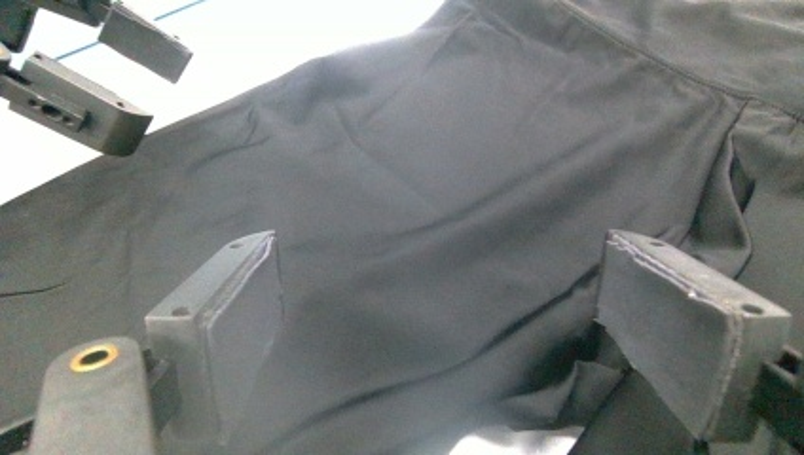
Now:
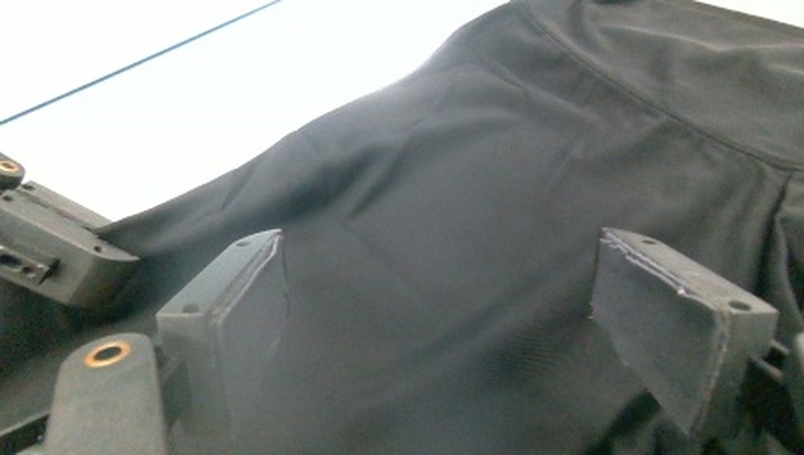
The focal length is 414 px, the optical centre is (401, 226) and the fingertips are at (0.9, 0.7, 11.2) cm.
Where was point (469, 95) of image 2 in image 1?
[467, 41]
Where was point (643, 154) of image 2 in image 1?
[621, 88]
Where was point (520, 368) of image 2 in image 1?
[502, 245]
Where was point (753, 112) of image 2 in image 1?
[721, 54]
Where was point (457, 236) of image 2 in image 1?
[452, 150]
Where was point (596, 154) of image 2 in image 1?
[579, 88]
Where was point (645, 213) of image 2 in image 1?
[618, 133]
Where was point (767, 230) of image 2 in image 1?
[720, 145]
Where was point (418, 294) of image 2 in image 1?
[416, 192]
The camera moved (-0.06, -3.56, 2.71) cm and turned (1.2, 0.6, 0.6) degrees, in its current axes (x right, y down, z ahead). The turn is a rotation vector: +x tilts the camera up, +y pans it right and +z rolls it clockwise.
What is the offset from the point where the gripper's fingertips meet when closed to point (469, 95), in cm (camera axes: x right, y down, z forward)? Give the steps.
Match in image 1: (467, 41)
Lens distortion: small
Corrected for the turn = (467, 41) rotated by (-1.2, -0.6, -0.6) degrees = (460, 51)
Parallax in y = 51 - 95 = -44 px
Pixels from centre = 51 - 226 = -175 px
Depth = (focal length · move down - pixels from centre · move ahead) / parallax = (414 · (-3.56) - (-175) · 2.71) / (-44) = (-1473.84 - (-474.25)) / (-44) = -999.59 / (-44) = 22.7 cm
Right of the camera = (x - centre x) · depth / focal length = (469 - 401) · 22.7 / 414 = 3.7 cm
Down from the camera = (y - centre y) · depth / focal length = (95 - 226) · 22.7 / 414 = -7.2 cm
Offset = (right, down, depth) - fingertips = (3.7, -7.2, 22.7) - (0.9, 0.7, 11.2) = (2.8, -7.9, 11.5) cm
Between the fingers? no
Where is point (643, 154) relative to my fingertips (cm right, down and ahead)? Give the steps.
Match in image 1: (621, 88)
Lens distortion: small
Corrected for the turn = (621, 88) rotated by (-1.2, -0.6, -0.6) degrees = (613, 96)
Parallax in y = 96 - 154 = -58 px
Pixels from centre = 96 - 226 = -130 px
Depth = (focal length · move down - pixels from centre · move ahead) / parallax = (414 · (-3.56) - (-130) · 2.71) / (-58) = (-1473.84 - (-352.3)) / (-58) = -1121.54 / (-58) = 19.3 cm
Right of the camera = (x - centre x) · depth / focal length = (643 - 401) · 19.3 / 414 = 11.3 cm
Down from the camera = (y - centre y) · depth / focal length = (154 - 226) · 19.3 / 414 = -3.4 cm
Offset = (right, down, depth) - fingertips = (11.3, -3.4, 19.3) - (0.9, 0.7, 11.2) = (10.4, -4.1, 8.1) cm
Between the fingers? no
